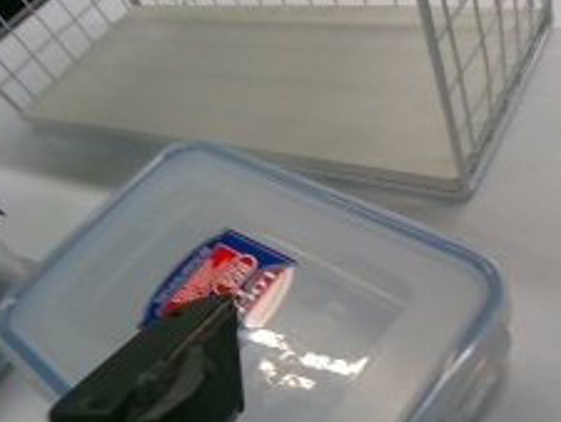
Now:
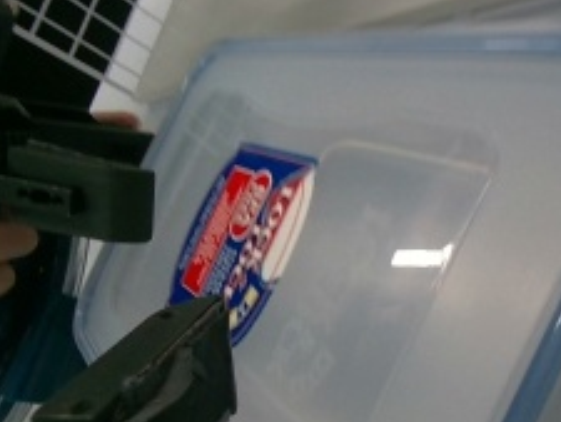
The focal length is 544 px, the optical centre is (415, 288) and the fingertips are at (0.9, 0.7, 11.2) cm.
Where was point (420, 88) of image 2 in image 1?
[371, 244]
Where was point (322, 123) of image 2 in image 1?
[298, 239]
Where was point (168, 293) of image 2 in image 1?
[140, 317]
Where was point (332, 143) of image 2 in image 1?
[306, 255]
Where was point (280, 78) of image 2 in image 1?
[263, 194]
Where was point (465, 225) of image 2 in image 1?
[387, 333]
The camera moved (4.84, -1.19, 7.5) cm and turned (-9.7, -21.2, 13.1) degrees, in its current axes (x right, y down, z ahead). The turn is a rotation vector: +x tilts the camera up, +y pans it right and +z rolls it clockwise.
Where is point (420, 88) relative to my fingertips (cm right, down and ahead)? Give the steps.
Same point in image 1: (371, 244)
Lens distortion: small
With the camera's turn undone = (371, 244) rotated by (9.7, 21.2, -13.1) degrees = (556, 133)
Disparity in x = 556 - 420 = 136 px
Pixels from centre = 556 - 415 = 141 px
Depth = (focal length · move right - pixels from centre · move ahead) / disparity = (544 · 4.84 - 141 · 7.5) / 136 = (2632.96 - 1057.5) / 136 = 1575.46 / 136 = 11.6 cm
Right of the camera = (x - centre x) · depth / focal length = (420 - 415) · 11.6 / 544 = 0.1 cm
Down from the camera = (y - centre y) · depth / focal length = (88 - 288) · 11.6 / 544 = -4.3 cm
From the fingertips = (right, down, depth) - fingertips = (0.1, -4.3, 11.6) - (0.9, 0.7, 11.2) = (-0.8, -5.0, 0.4) cm
Between the fingers? no
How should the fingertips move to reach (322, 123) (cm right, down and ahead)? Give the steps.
Same point in image 1: (298, 239)
Lens distortion: small
With the camera's turn undone = (298, 239) rotated by (9.7, 21.2, -13.1) degrees = (481, 150)
Disparity in x = 481 - 322 = 159 px
Pixels from centre = 481 - 415 = 66 px
Depth = (focal length · move right - pixels from centre · move ahead) / disparity = (544 · 4.84 - 66 · 7.5) / 159 = (2632.96 - 495) / 159 = 2137.96 / 159 = 13.4 cm
Right of the camera = (x - centre x) · depth / focal length = (322 - 415) · 13.4 / 544 = -2.3 cm
Down from the camera = (y - centre y) · depth / focal length = (123 - 288) · 13.4 / 544 = -4.1 cm
From the fingertips = (right, down, depth) - fingertips = (-2.3, -4.1, 13.4) - (0.9, 0.7, 11.2) = (-3.2, -4.8, 2.2) cm
Between the fingers? no
